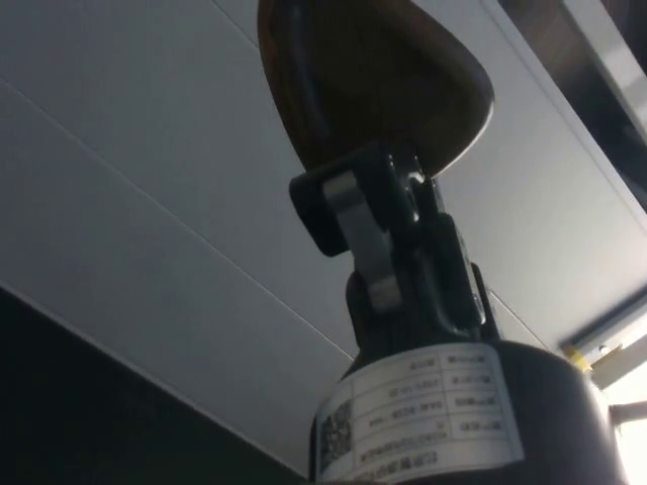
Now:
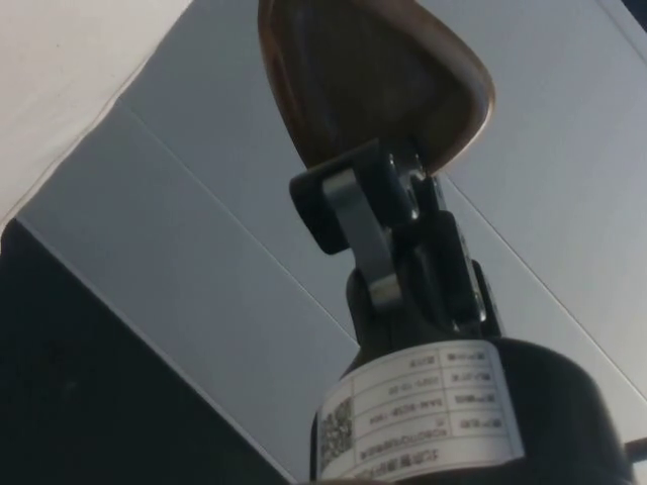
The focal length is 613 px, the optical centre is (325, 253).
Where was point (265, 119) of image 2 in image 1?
[90, 22]
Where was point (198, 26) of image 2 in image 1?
out of view
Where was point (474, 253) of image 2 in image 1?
hidden
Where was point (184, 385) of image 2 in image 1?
[35, 313]
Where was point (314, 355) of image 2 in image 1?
[172, 263]
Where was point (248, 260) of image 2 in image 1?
[89, 176]
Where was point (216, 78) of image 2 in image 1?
out of view
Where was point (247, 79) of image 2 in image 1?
out of view
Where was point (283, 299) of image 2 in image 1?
[133, 212]
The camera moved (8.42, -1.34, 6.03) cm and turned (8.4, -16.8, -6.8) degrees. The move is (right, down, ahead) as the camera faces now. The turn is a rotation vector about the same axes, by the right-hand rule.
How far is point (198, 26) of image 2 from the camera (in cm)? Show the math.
Same point in image 1: out of view, so can't triangulate
Estimated depth ≈ 118.5 cm
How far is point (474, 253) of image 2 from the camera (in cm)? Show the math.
Same point in image 1: hidden, so can't triangulate
Estimated depth ≈ 129.0 cm
